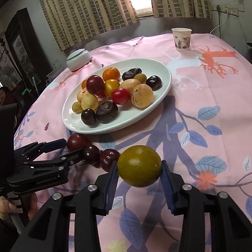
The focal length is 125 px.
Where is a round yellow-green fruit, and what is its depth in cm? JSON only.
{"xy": [139, 165], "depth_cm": 9.7}
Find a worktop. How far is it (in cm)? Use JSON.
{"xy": [233, 113], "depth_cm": 16.3}
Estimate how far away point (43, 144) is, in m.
0.182
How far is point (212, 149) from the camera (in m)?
0.151
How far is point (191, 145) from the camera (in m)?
0.164
